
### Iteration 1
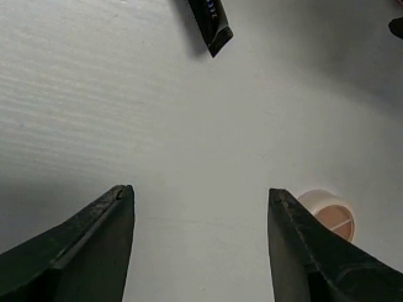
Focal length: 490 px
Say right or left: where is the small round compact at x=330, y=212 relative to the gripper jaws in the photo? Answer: Right.

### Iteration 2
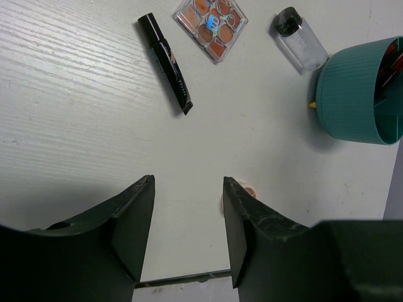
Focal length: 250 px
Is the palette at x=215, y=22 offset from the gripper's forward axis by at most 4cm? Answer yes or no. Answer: Yes.
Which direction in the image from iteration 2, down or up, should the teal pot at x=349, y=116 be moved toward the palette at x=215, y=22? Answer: Up.
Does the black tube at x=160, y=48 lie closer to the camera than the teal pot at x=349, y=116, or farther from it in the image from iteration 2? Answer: Closer.
